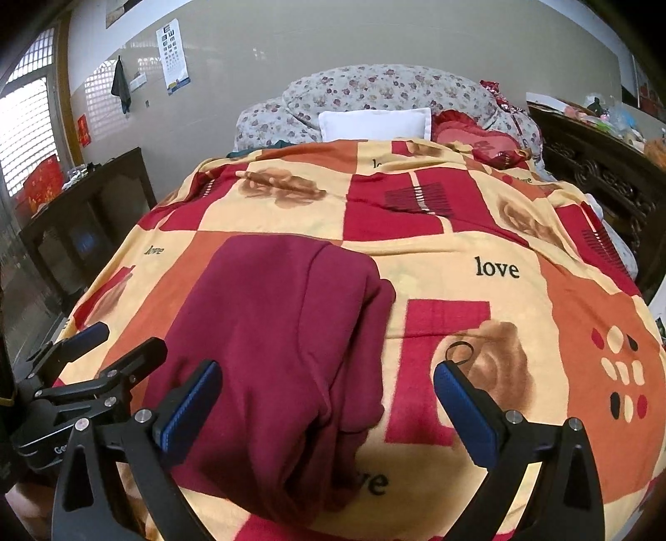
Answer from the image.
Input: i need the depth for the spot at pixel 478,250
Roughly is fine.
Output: Somewhere near 263 millimeters.
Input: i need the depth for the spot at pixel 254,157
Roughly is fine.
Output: Somewhere near 569 millimeters.
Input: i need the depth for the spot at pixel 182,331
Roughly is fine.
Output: Somewhere near 185 millimeters.
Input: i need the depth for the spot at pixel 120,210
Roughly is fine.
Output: Somewhere near 1528 millimeters.
